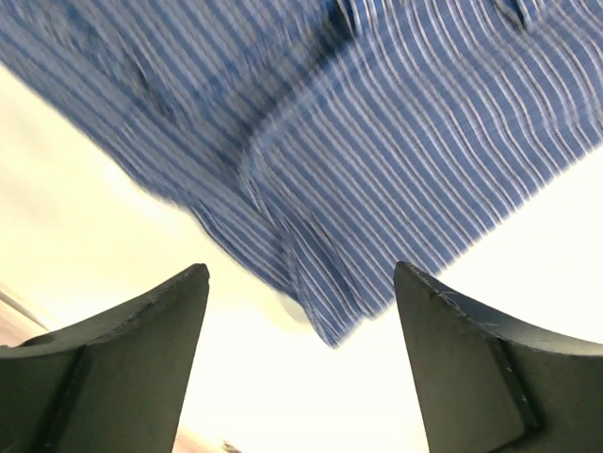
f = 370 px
[INFO] Distance (the point at column 428, row 33, the shirt @ column 377, row 170): 64 millimeters
[INFO] Distance (the point at column 503, row 114, the point at column 440, row 66): 41 millimeters
[INFO] Distance (the point at column 513, row 354, the point at column 285, row 269): 149 millimeters
[INFO] Distance (the point at column 181, row 332, the point at column 393, row 20): 148 millimeters
[INFO] which farther the point at column 503, row 114 vs the point at column 285, row 269: the point at column 285, row 269
[INFO] depth reading for the shirt @ column 377, row 170: 180 millimeters
[INFO] depth to the point at column 181, row 332: 114 millimeters
[INFO] the point at column 513, row 354 camera depth: 64 millimeters
